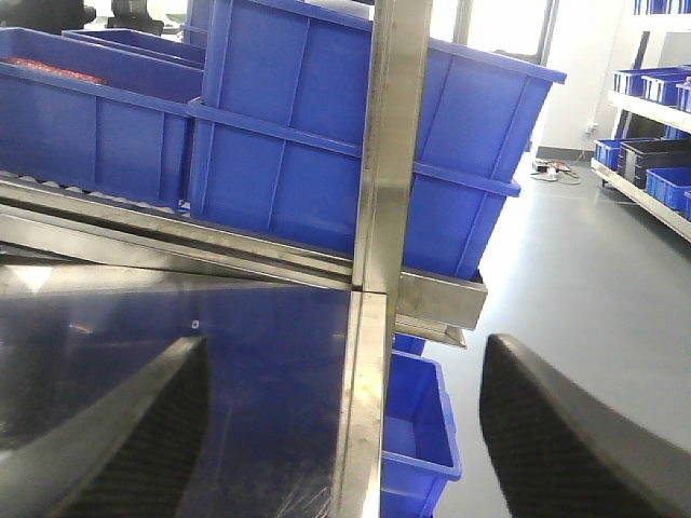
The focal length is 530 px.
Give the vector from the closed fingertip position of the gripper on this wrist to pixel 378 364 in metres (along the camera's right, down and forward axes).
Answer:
(0.037, 0.103, 0.459)

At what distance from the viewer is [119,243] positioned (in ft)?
2.44

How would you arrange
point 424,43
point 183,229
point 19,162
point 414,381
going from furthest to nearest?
point 414,381 → point 19,162 → point 183,229 → point 424,43

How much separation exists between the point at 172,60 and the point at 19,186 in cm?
49.2

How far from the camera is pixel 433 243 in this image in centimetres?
80.8

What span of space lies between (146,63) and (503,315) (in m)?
1.91

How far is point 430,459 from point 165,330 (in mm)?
780

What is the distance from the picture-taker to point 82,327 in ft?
1.96

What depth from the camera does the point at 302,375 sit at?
0.55 meters

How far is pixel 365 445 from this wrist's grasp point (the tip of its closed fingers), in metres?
0.38

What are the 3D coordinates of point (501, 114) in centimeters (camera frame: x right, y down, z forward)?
(21.5, -17.4, 73.3)

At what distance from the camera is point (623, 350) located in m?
2.25

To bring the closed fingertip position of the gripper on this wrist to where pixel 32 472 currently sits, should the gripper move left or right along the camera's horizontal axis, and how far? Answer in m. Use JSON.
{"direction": "left", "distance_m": 0.040}

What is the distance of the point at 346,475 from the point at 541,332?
2.09 meters

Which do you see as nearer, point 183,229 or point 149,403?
point 149,403

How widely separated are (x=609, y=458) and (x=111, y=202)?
801 mm

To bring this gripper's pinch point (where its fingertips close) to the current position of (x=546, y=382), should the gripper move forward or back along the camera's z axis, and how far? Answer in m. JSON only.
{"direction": "back", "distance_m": 0.025}

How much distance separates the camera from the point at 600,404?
0.09m

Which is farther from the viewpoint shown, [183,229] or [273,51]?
[183,229]

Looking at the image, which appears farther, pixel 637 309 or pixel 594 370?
pixel 637 309

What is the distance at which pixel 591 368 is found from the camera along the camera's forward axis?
2111mm

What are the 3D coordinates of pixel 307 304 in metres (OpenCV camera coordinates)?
(-0.047, 0.082, 0.690)

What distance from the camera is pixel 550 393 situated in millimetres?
91

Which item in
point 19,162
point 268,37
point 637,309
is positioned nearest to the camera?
point 268,37

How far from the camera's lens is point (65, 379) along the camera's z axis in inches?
20.27

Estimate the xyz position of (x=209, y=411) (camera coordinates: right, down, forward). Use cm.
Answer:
(-2.8, 3.5, 11.2)

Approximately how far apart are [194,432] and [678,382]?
240.8cm
